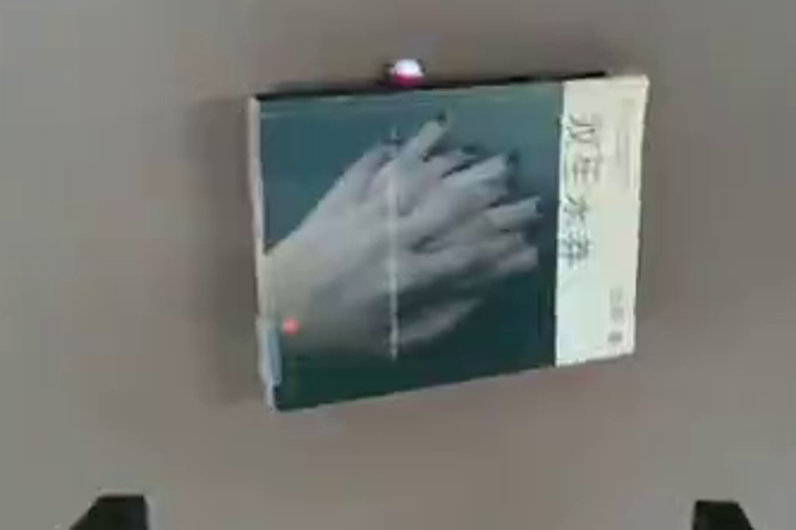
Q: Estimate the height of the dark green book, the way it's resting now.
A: 1.3 inches
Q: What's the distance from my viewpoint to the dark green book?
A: 18.6 inches
